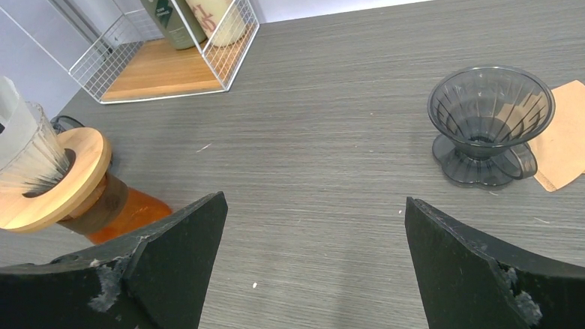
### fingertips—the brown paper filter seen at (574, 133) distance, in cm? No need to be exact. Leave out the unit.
34

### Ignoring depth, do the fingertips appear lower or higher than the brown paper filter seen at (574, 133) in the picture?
Lower.

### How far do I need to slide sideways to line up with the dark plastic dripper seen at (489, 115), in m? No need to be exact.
0.18 right

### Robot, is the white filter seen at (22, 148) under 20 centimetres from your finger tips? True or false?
False.

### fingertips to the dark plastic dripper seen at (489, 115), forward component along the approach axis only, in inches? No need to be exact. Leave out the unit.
7

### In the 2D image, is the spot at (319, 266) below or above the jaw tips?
Below.

